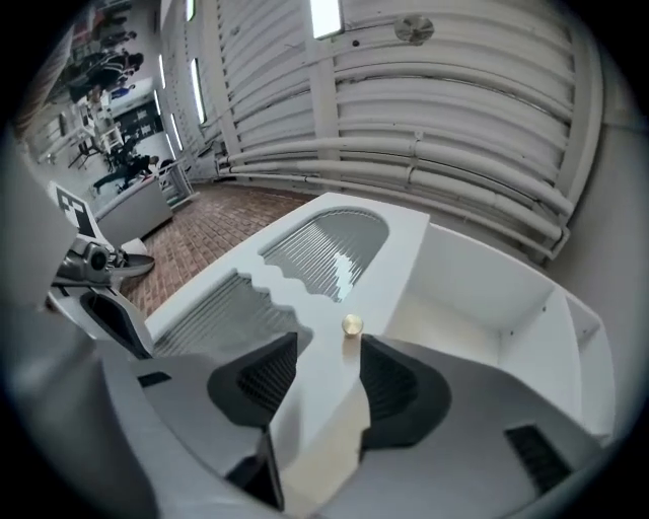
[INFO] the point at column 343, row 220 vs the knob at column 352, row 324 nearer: The knob at column 352, row 324
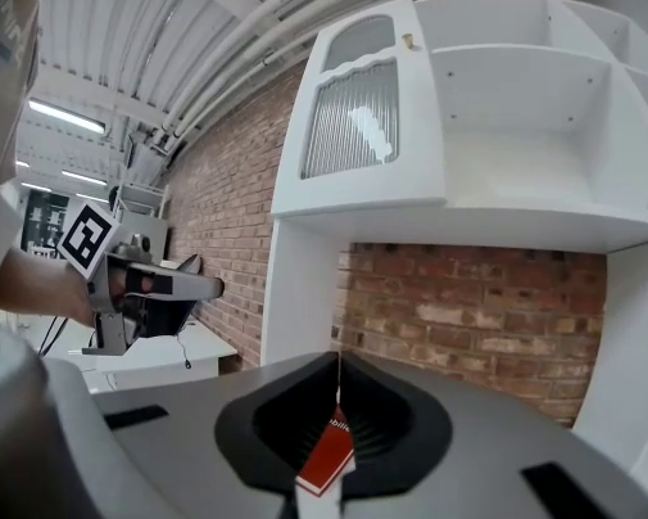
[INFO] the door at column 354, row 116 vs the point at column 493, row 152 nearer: The door at column 354, row 116
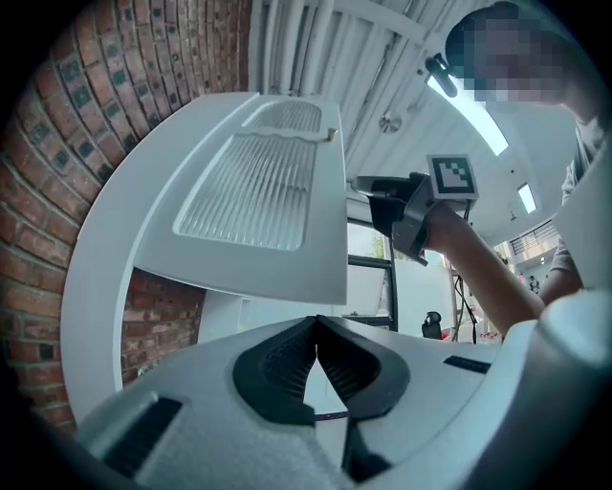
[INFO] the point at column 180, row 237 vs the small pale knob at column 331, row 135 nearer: The point at column 180, row 237
